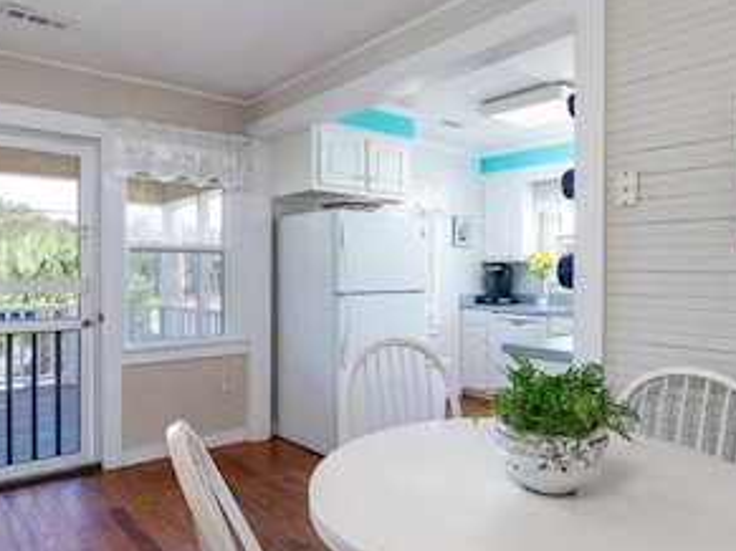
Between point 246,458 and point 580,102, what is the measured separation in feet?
9.62

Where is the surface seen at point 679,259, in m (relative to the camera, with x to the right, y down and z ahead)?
(1.02, -0.06, 1.94)

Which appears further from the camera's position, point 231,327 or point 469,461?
point 231,327

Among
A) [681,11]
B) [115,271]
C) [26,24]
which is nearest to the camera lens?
[681,11]

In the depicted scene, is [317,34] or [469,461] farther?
[317,34]

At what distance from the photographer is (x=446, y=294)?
19.6 feet

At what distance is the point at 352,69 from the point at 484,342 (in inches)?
128

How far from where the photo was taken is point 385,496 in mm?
1242

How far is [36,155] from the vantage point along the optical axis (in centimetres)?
348

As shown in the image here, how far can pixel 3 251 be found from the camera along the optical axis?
336 centimetres

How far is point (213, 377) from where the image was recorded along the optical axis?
4110 millimetres

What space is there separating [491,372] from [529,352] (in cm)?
314

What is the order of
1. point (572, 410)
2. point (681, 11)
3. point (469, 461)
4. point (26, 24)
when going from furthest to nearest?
point (26, 24)
point (681, 11)
point (469, 461)
point (572, 410)

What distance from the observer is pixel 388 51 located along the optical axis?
3.06 m

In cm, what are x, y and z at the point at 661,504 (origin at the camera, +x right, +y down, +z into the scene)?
(60, 46, 121)

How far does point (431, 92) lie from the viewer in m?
4.19

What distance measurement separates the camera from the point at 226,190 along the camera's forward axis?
4.15 metres

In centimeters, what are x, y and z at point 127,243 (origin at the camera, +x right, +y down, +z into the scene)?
(-153, -20, 374)

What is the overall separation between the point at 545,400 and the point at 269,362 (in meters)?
3.26

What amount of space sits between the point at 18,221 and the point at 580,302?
3092 millimetres

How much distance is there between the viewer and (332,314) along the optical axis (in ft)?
12.6

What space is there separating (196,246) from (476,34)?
7.93 ft

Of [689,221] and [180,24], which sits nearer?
[689,221]
